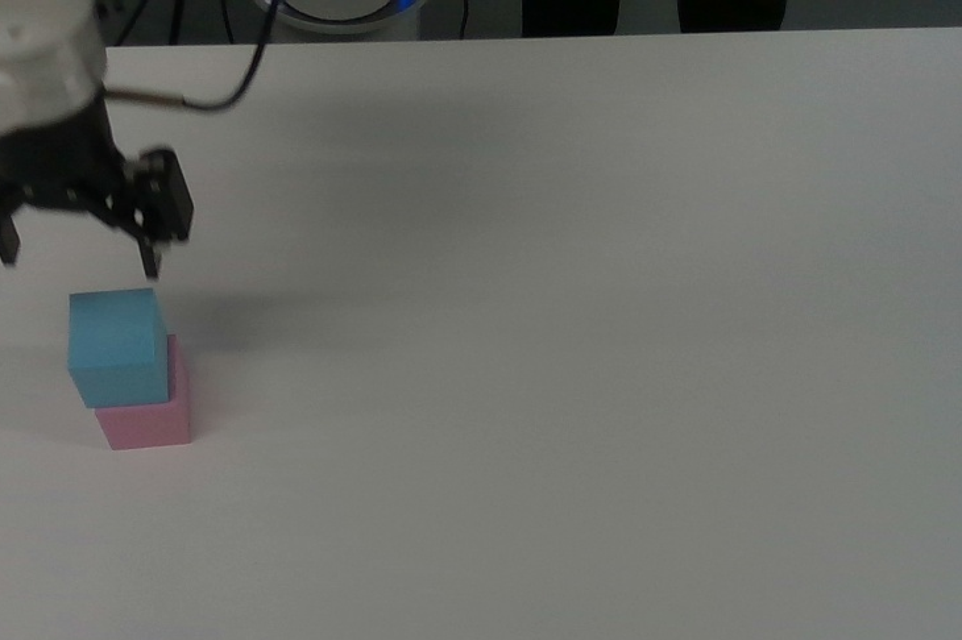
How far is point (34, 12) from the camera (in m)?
0.558
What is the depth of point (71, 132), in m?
0.637
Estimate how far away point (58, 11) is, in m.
0.567
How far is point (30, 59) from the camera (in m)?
0.574
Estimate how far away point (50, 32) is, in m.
0.570
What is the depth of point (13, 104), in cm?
59.1
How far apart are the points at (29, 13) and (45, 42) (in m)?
0.019
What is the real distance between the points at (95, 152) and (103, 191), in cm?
4.0
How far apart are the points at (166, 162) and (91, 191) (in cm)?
4.9
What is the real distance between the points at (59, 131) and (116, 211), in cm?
8.7
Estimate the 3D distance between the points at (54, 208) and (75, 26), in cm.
15.8
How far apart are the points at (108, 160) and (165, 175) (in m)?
0.033
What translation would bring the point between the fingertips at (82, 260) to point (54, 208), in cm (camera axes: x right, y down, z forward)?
0.2, -2.0, -6.3
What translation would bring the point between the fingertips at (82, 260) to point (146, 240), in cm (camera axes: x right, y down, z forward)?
5.3, -0.5, -4.3
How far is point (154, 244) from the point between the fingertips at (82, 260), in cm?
6.9
